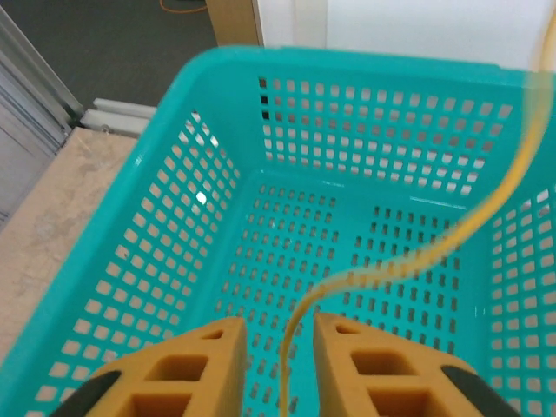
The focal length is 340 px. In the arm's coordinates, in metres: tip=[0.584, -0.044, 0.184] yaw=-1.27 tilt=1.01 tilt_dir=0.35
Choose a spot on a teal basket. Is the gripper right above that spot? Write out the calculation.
Teal basket: pixel (284, 168)
Going straight down, the gripper lands at: (293, 377)
Gap right in the image ~ -0.005 m
Gap up in the image ~ 0.162 m
Image right, in the arm's axes = (cos(yaw), sin(yaw)) = (cos(-1.27), sin(-1.27)) = (0.296, -0.955)
Image up, in the arm's axes = (-sin(yaw), cos(yaw)) = (0.955, 0.296)
Move = gap right * image right + gap up * image up = -0.005 * (0.296, -0.955) + 0.162 * (0.955, 0.296) = (0.153, 0.053) m
Goal = tip + move = (0.584, -0.044) + (0.153, 0.053) = (0.737, 0.009) m
Length of the move = sqrt(0.153**2 + 0.053**2) = 0.162 m
Lined up (within 0.02 m)? 0.162 >= 0.02, so no
